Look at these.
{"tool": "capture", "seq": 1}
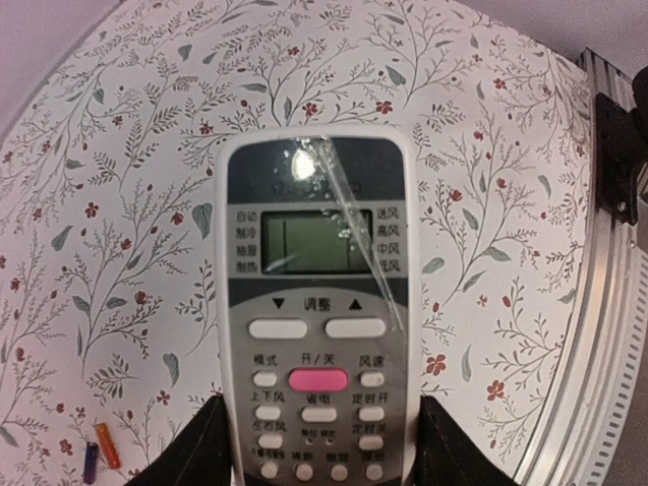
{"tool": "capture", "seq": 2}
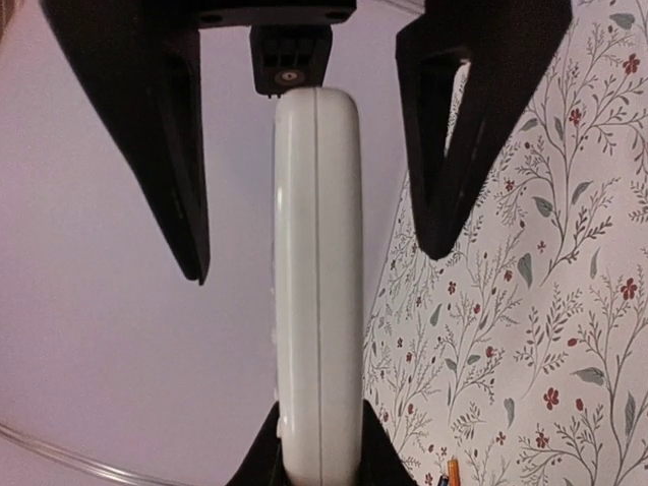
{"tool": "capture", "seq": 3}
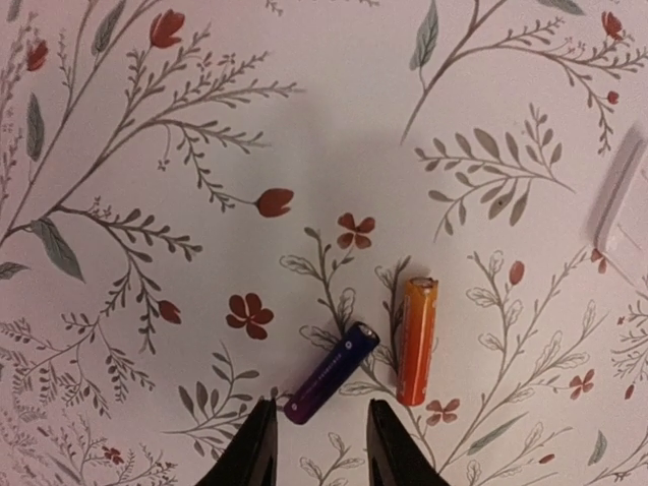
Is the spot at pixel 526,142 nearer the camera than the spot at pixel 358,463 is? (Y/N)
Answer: Y.
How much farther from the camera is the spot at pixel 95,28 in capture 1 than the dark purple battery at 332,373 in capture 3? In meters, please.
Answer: 0.270 metres.
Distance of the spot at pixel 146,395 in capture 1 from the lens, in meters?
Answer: 0.247 metres.
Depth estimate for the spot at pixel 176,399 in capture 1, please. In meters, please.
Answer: 0.248 metres.
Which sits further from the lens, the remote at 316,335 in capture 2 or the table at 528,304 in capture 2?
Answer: The table.
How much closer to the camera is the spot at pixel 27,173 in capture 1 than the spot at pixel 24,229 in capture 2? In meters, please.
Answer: 0.233 metres.
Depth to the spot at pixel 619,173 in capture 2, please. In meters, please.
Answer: 0.195 metres.
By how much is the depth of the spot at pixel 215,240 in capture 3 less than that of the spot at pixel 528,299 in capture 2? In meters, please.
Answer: 0.164 metres.
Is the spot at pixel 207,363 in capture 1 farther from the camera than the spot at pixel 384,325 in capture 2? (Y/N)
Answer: N.
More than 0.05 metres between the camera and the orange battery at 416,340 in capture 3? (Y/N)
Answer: Y.
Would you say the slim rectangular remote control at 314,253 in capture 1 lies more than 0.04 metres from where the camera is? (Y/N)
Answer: Y.
